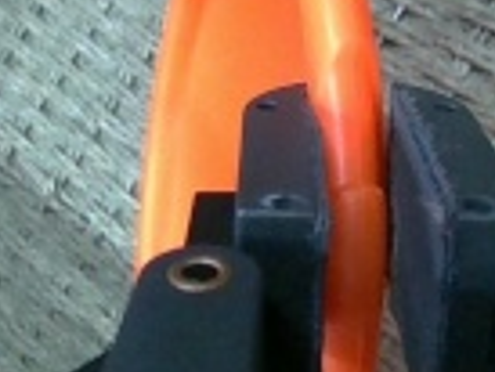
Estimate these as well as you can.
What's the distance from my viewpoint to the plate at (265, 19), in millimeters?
191 millimeters
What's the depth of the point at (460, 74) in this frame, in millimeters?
222 millimeters
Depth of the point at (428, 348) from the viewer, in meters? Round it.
0.08 meters
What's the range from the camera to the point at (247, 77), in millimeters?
195 millimeters
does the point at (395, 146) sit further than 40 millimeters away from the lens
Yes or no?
yes
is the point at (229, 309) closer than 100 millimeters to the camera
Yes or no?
yes
